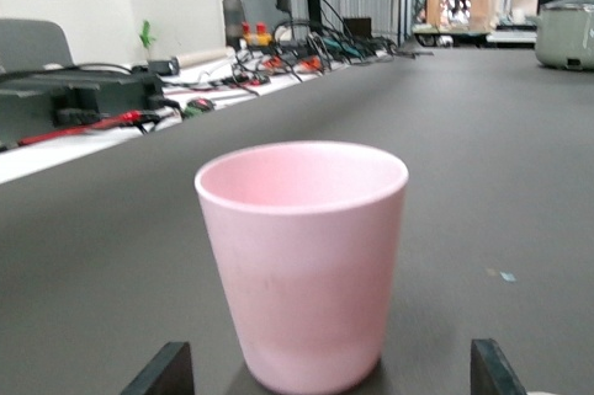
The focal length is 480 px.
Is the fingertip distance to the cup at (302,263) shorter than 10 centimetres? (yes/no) Yes
